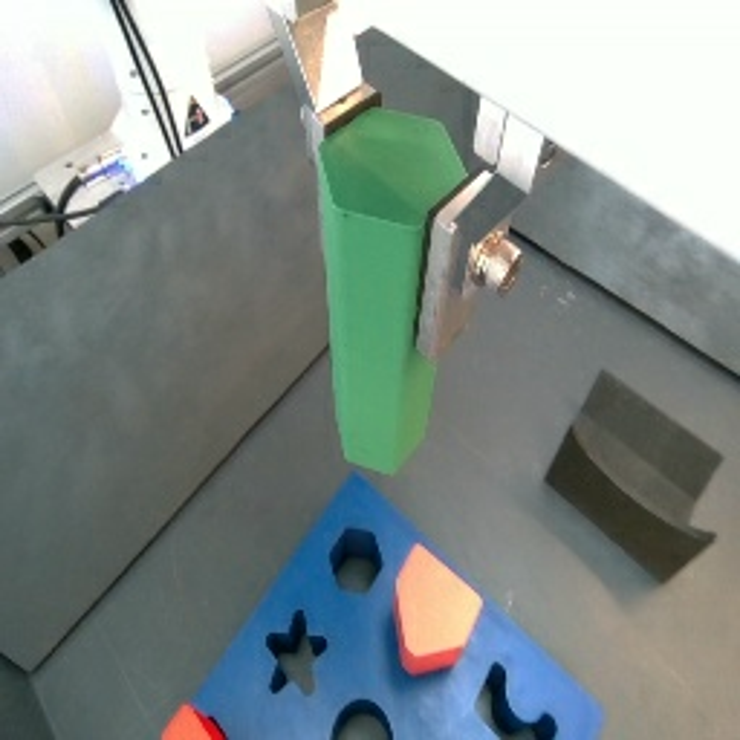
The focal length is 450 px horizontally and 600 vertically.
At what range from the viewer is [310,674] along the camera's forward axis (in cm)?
37.0

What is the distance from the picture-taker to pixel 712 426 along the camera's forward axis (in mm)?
477

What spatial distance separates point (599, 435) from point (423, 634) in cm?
28.3

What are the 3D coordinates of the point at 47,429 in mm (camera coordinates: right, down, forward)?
(-263, 35, 377)

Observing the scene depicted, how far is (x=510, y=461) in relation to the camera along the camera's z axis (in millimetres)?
461

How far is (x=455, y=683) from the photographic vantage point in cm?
32.2

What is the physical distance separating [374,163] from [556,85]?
0.065 m

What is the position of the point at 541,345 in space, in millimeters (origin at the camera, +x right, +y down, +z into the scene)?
(213, -25, 531)

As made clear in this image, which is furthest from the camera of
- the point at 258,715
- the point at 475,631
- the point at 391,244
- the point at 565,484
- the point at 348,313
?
the point at 565,484

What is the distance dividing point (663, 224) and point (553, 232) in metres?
0.122

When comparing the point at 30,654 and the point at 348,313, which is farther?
the point at 30,654

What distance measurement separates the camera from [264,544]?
1.392ft

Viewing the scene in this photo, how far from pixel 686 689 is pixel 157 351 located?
504 mm

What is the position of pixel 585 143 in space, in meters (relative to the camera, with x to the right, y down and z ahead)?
(0.036, -0.027, 0.071)

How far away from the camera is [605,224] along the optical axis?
55.9 cm

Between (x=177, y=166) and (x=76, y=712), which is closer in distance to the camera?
(x=76, y=712)

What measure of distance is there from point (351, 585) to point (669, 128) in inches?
15.05

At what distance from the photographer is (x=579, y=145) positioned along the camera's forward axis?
72 millimetres

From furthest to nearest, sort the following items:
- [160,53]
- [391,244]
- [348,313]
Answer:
[160,53], [348,313], [391,244]

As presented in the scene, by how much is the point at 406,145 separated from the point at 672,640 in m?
0.416

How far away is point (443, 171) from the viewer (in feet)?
0.416

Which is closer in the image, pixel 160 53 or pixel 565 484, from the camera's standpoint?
pixel 565 484

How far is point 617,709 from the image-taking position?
357mm
